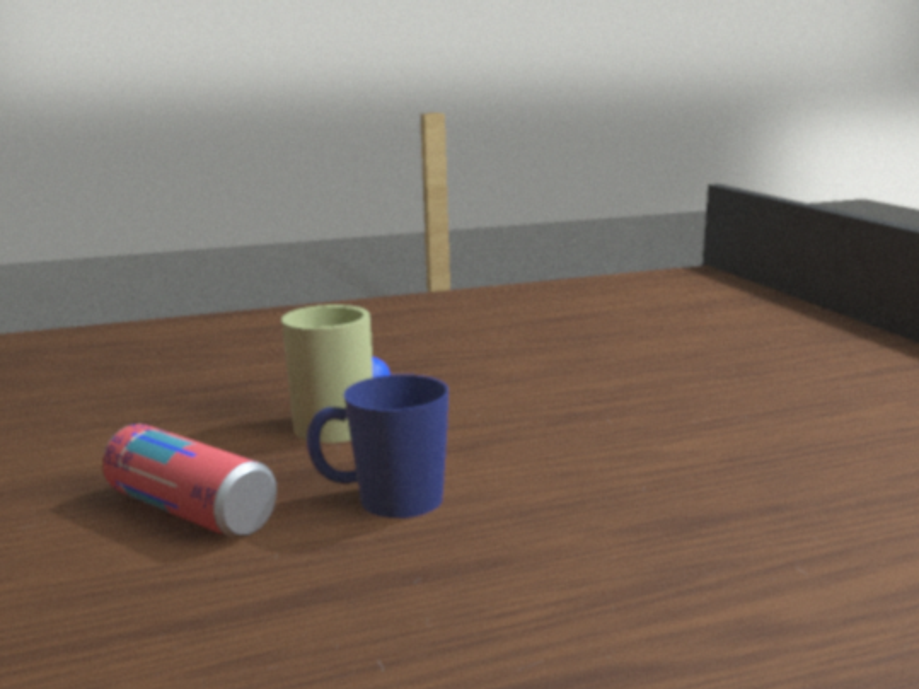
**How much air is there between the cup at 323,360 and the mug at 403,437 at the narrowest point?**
9 cm

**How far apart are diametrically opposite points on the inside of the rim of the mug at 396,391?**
7 cm

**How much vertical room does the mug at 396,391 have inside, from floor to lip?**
8 cm

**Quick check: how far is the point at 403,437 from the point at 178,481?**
16 cm

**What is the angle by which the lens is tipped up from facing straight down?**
73°

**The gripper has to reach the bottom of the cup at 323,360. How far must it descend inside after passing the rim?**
9 cm

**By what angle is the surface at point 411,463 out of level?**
85°

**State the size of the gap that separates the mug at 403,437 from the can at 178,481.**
3 cm

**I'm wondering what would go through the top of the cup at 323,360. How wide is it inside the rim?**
6 cm

